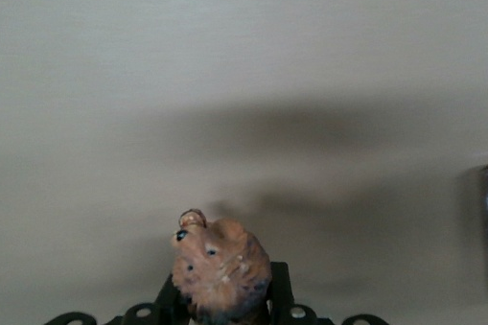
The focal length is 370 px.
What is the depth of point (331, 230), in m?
0.208
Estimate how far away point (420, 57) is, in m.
0.191
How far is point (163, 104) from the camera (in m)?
0.195
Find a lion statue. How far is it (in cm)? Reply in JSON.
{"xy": [220, 268], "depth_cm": 11.9}
